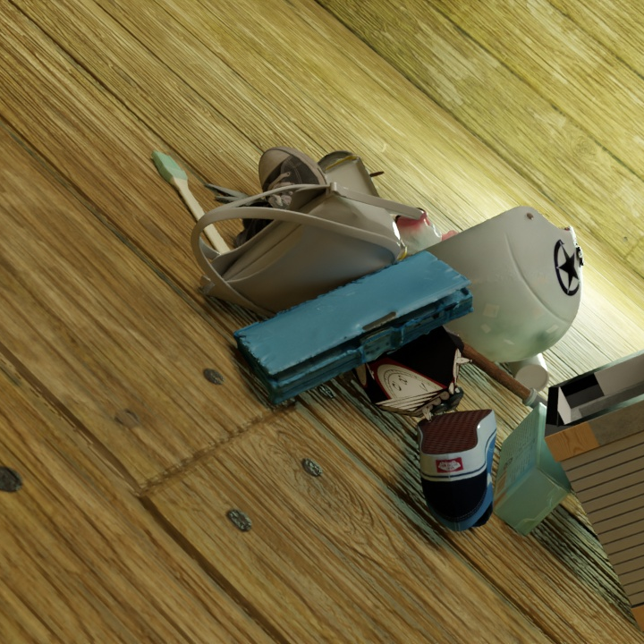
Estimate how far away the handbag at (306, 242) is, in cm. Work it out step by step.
Edge pixels: (204, 285), (423, 212)
True size parallel to the image plane ~ 23.2 cm
Apparent size = sqrt((423 - 204)**2 + (285 - 212)**2) = 231 px
Focal length ~ 820 px
Distance from the camera = focal length * true size / apparent size = 820 * 23.2 / 231 = 82.4 cm
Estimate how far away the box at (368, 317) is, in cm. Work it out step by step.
Edge pixels: (251, 370), (460, 273)
True size parallel to the image plane ~ 22.8 cm
Apparent size = sqrt((460 - 251)**2 + (370 - 273)**2) = 230 px
Distance from the camera = focal length * true size / apparent size = 820 * 22.8 / 230 = 81.3 cm
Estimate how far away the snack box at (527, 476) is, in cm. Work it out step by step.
Edge pixels: (532, 409), (532, 529)
True size parallel to the image plane ~ 13.8 cm
Apparent size = 529 - 409 = 120 px
Distance from the camera = focal length * true size / apparent size = 820 * 13.8 / 120 = 94.3 cm
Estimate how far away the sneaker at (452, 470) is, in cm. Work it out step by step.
Edge pixels: (457, 411), (457, 531)
True size parallel to the image plane ~ 12.4 cm
Apparent size = 531 - 411 = 120 px
Distance from the camera = focal length * true size / apparent size = 820 * 12.4 / 120 = 84.7 cm
